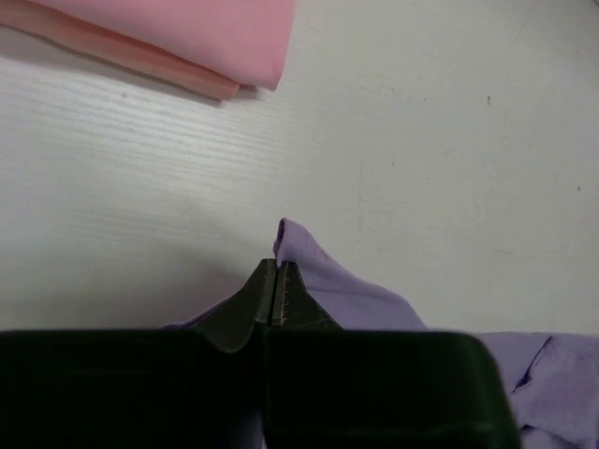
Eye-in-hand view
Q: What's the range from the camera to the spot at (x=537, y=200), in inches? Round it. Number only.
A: 16
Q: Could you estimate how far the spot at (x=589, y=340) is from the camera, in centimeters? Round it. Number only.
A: 50
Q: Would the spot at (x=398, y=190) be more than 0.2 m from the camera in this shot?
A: Yes.
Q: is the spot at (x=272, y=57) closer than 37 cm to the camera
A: Yes.
